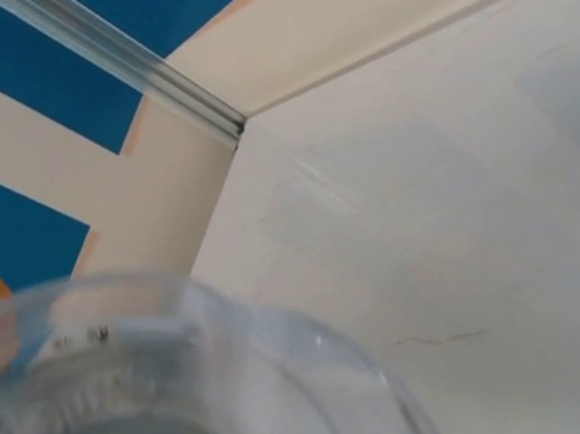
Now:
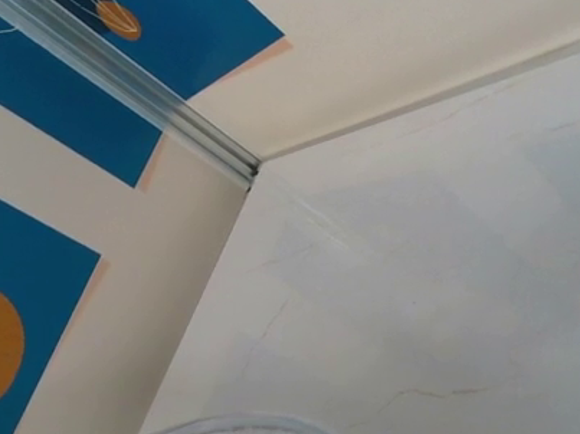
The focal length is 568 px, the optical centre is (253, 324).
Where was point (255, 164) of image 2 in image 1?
[241, 121]
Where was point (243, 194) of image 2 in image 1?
[231, 154]
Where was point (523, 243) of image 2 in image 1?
[517, 177]
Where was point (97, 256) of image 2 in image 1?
[86, 228]
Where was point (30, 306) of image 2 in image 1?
[23, 283]
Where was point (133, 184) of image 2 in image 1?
[116, 151]
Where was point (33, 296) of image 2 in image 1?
[25, 273]
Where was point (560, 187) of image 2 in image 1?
[554, 114]
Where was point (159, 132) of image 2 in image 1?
[139, 95]
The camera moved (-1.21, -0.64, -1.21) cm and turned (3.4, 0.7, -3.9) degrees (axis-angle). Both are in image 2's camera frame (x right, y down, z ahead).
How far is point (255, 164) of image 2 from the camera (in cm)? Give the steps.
Match in image 1: (241, 121)
Lens distortion: small
Without the rotation = (241, 121) rotated by (-3.4, -0.7, 3.9) degrees = (247, 158)
Shift in x = 247 − 255 = -8 px, too small to triangulate
Depth ≈ 87.5 cm
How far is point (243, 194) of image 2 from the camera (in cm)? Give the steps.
Match in image 1: (231, 154)
Lens distortion: small
Without the rotation = (231, 154) rotated by (-3.4, -0.7, 3.9) degrees = (235, 189)
Shift in x = 235 − 243 = -8 px, too small to triangulate
Depth ≈ 89.5 cm
